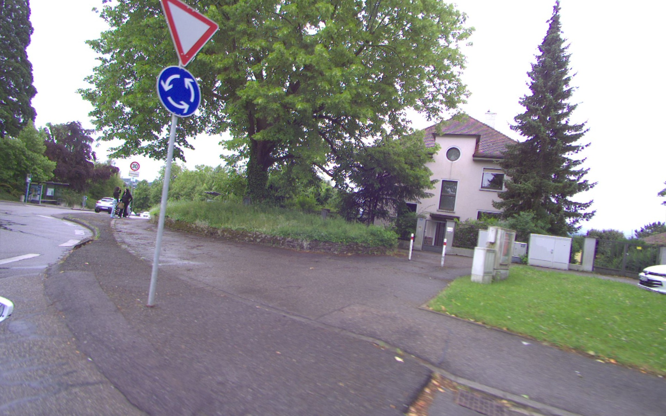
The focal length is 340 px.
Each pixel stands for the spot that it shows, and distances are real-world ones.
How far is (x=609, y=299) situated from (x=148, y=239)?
42.9 feet

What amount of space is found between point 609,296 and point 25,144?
178 ft

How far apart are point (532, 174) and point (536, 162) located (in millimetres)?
718

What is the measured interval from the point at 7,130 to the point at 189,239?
1955 inches

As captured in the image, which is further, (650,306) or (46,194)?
(46,194)

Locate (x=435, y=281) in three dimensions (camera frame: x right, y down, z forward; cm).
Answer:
(265, 161, 897)

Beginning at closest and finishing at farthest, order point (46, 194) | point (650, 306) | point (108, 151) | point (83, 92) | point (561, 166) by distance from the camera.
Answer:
point (650, 306)
point (83, 92)
point (108, 151)
point (561, 166)
point (46, 194)

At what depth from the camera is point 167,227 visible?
15.5 m

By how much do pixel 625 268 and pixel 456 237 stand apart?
7573 millimetres

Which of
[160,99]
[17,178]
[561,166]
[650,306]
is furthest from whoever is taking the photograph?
[17,178]

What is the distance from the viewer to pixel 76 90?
12.9m

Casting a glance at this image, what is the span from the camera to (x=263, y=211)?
50.9 ft

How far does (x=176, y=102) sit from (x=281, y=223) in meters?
9.07

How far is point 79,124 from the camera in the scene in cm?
4796

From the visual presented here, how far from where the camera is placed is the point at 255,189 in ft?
58.1

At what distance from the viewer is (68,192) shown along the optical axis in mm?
48431

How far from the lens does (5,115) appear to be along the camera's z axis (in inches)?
1593

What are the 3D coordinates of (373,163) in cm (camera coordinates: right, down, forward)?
(208, -277, 1826)

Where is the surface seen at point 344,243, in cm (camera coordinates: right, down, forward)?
(36, 88, 1214)

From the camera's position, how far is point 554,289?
341 inches

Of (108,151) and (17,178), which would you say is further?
(17,178)

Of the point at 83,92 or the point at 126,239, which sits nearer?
the point at 126,239

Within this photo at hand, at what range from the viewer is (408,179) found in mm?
18786
